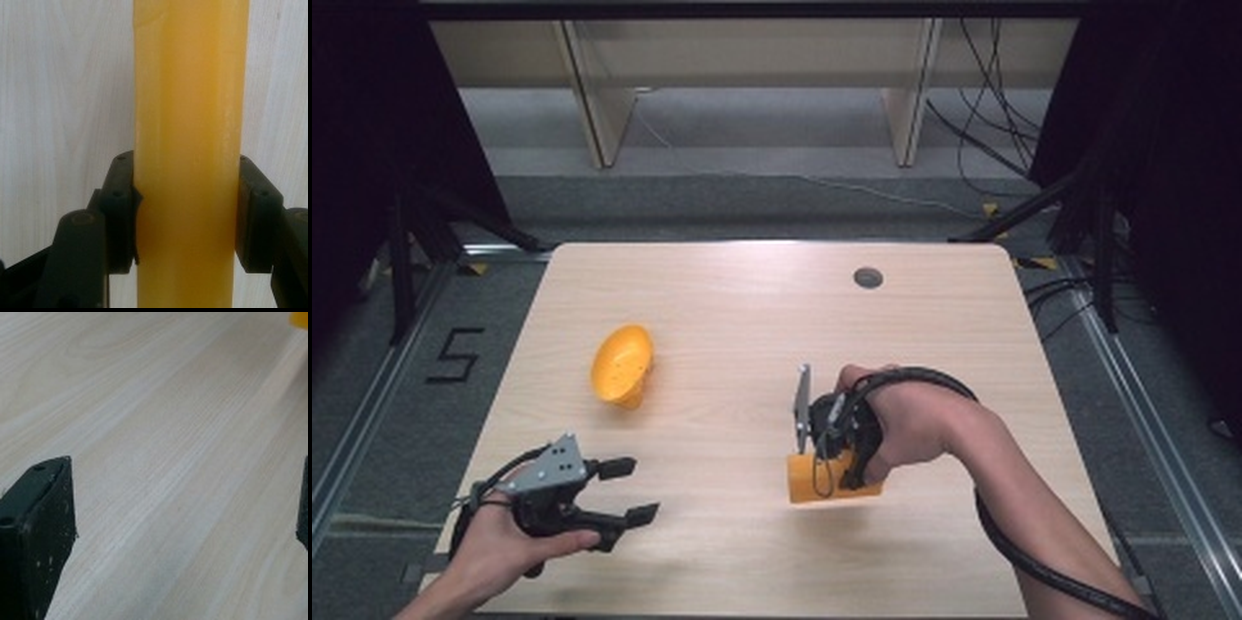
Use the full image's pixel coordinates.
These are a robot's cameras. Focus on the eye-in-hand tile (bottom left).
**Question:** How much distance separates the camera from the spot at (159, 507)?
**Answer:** 7.5 inches

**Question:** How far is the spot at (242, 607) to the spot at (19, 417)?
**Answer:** 6.2 inches

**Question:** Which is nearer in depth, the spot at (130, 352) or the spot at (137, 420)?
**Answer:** the spot at (137, 420)

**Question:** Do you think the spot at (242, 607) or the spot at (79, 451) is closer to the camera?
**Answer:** the spot at (242, 607)

